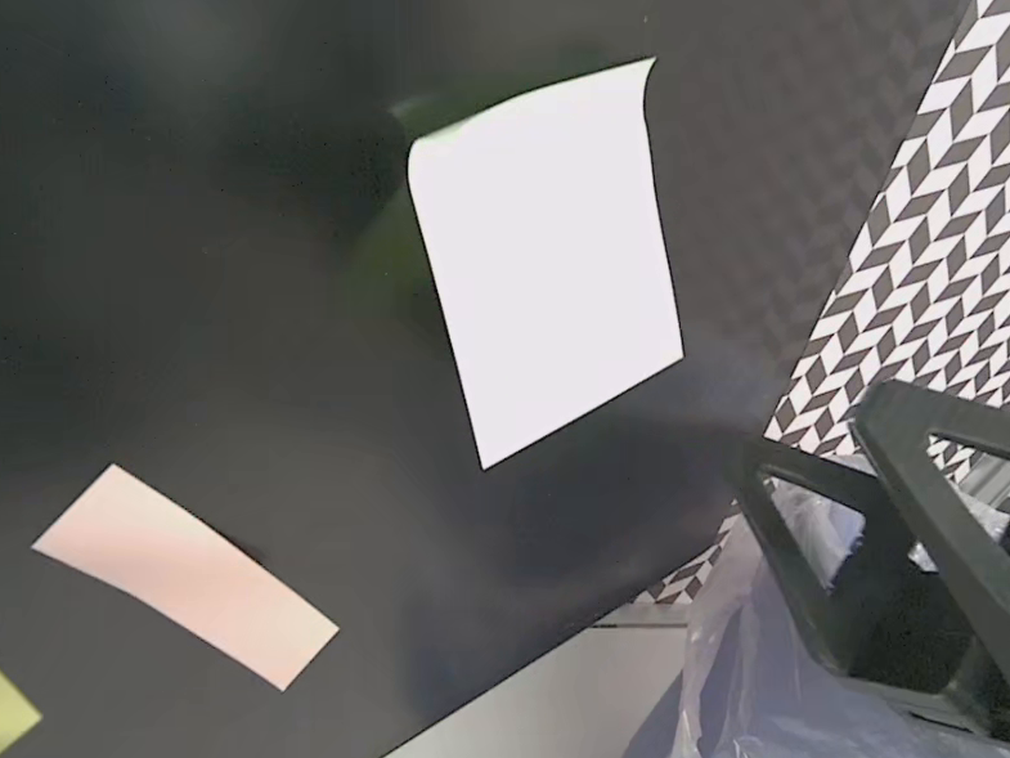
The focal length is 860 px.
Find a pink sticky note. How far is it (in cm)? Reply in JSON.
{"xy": [128, 534], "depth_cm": 17.4}
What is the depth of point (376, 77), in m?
0.161
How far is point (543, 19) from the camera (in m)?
0.184
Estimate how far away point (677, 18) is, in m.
0.218
